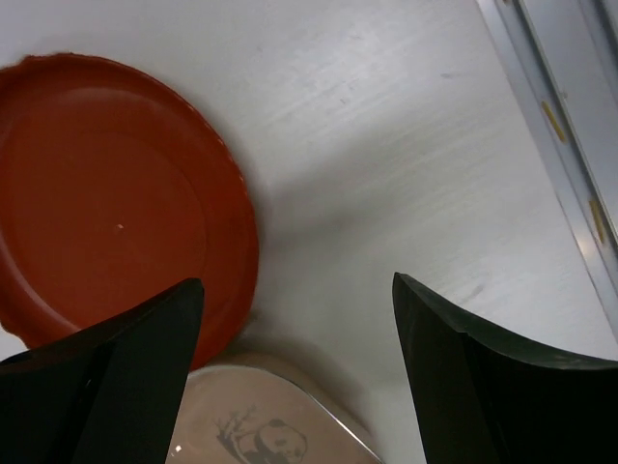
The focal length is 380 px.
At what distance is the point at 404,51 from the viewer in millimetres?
175

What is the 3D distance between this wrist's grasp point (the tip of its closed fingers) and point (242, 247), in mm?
64

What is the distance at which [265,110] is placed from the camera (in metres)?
0.189

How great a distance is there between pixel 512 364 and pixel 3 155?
25.7cm

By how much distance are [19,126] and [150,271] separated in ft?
0.336

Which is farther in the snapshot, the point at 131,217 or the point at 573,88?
the point at 131,217

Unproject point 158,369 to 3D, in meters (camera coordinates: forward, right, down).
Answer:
(0.105, -0.042, 0.037)

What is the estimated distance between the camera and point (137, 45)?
0.616 ft

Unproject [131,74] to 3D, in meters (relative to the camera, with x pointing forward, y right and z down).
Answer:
(0.180, -0.085, -0.076)

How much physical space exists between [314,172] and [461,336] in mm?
126

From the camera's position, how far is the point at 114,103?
193mm

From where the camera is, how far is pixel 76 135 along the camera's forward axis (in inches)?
7.90

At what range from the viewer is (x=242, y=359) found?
208mm

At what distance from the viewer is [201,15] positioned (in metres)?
0.181

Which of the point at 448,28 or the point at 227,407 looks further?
the point at 227,407

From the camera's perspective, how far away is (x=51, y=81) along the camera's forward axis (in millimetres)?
190

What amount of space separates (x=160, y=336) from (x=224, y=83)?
0.431 ft

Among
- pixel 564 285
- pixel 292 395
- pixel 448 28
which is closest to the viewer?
pixel 448 28

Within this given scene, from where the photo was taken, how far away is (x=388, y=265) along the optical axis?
0.663ft

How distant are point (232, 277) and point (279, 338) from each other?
46 millimetres

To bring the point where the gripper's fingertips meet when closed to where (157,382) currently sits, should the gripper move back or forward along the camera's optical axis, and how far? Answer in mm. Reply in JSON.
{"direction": "back", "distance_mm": 45}

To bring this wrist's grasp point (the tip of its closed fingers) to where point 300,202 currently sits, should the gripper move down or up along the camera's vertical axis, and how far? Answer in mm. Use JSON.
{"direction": "up", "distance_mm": 36}

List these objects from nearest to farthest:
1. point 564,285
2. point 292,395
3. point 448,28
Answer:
point 448,28 → point 564,285 → point 292,395

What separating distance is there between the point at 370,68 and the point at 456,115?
46 mm

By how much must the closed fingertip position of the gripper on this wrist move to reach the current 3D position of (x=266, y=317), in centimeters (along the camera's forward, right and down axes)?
(7.0, -2.0, 2.8)

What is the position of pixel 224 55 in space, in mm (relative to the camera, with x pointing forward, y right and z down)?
(184, -42, -87)
